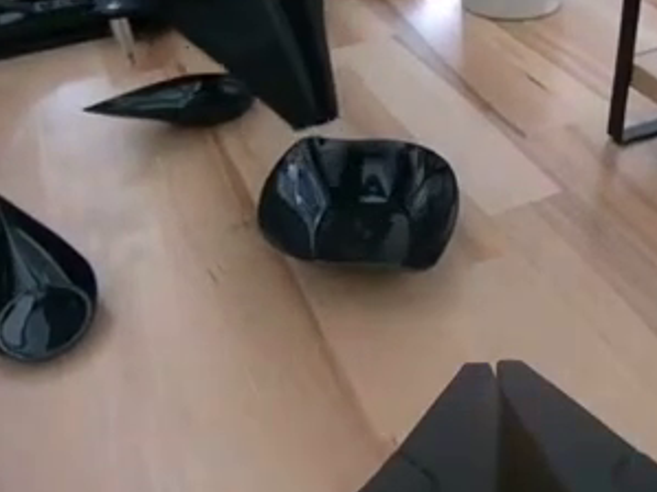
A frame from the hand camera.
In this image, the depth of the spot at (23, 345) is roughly 29 centimeters.
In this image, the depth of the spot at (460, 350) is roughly 27 centimeters.
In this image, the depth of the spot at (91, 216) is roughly 36 centimeters.
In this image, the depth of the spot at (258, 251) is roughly 33 centimeters.
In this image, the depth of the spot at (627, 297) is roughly 28 centimeters.
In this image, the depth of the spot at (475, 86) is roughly 43 centimeters.
